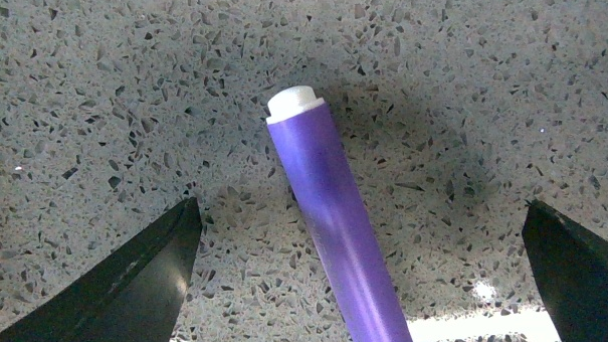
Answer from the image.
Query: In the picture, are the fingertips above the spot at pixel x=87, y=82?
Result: No.
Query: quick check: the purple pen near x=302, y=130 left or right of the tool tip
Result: Left.
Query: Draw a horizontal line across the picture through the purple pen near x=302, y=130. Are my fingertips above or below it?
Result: Below.
